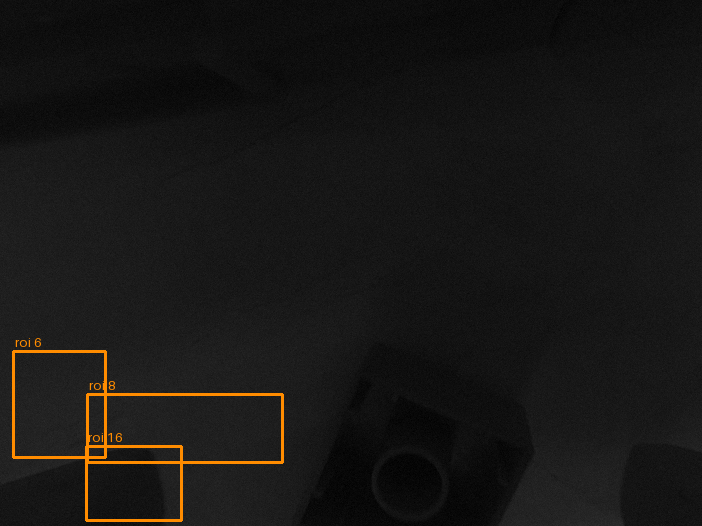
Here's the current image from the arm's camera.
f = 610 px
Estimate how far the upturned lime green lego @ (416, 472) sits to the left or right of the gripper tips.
0.005 m to the right
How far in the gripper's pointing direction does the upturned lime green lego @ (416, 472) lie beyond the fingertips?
0.013 m
